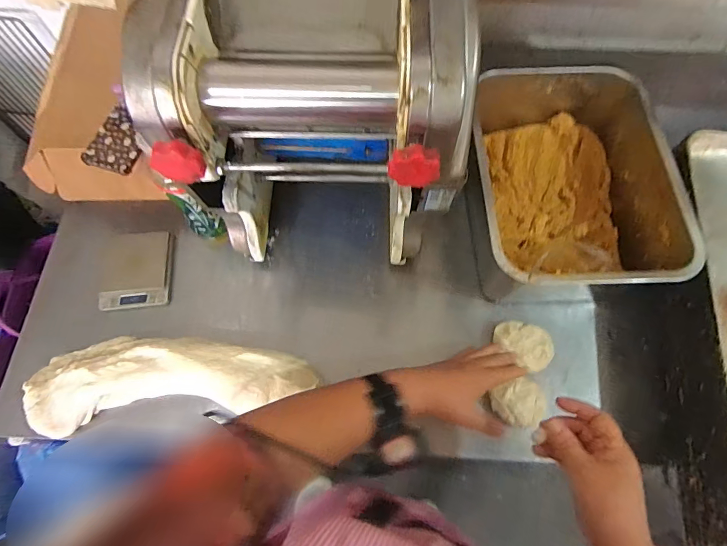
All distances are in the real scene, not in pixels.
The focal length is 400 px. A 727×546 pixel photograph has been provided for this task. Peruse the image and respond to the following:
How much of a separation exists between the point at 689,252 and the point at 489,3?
0.638 metres

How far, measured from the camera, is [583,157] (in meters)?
0.662

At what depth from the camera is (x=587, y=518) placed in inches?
14.21

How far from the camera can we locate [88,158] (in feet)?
2.037

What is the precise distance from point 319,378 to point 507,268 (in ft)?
0.930

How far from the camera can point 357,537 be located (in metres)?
0.297

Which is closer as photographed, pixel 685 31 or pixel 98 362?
pixel 98 362

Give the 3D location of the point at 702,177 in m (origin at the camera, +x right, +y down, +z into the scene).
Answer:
(0.514, -0.145, 0.613)

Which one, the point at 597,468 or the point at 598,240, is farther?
the point at 598,240

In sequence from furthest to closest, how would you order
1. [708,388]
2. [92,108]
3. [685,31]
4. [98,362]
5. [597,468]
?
1. [685,31]
2. [92,108]
3. [98,362]
4. [708,388]
5. [597,468]

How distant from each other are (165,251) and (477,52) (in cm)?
53.8

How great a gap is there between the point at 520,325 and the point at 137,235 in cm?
62.2

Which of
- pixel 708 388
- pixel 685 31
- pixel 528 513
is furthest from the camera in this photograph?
pixel 528 513

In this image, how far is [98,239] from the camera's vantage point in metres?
0.655

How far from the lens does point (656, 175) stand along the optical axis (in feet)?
1.832

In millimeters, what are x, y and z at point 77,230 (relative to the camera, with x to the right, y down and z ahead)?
(-458, -68, 647)

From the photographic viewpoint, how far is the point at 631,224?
60.4cm

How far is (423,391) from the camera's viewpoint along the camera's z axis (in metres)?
0.438

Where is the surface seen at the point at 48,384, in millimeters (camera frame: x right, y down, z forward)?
(-420, 149, 535)

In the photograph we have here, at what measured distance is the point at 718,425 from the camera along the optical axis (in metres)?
0.462

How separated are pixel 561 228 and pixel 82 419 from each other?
2.447 feet

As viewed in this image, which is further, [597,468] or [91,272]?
[91,272]

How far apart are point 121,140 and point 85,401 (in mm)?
388
